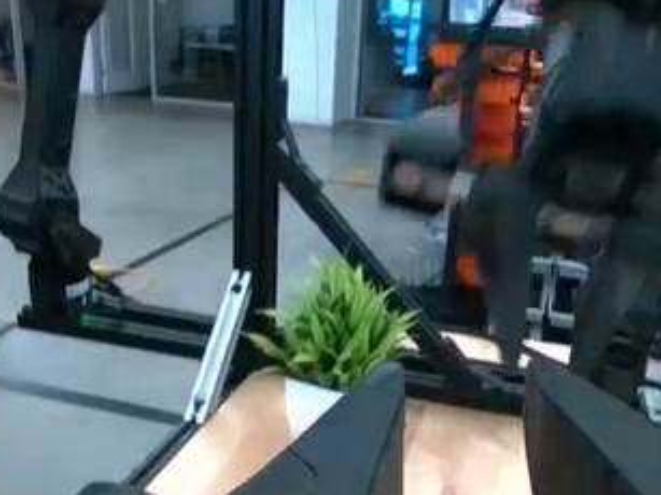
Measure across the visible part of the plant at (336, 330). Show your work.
Physical size: about 9.8 cm
Endpoints: (292, 375), (379, 288)
Size in pixels = sqrt((379 - 292)^2 + (375 - 288)^2) = 123 px
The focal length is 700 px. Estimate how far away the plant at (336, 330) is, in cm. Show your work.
Depth = focal length * physical size / size in pixels = 700 * 9.8 / 123 = 55.8 cm
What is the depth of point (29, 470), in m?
1.74
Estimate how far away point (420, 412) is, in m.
0.66
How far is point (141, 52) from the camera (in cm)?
491.0
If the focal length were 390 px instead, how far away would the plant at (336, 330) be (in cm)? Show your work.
Depth = focal length * physical size / size in pixels = 390 * 9.8 / 123 = 31.1 cm
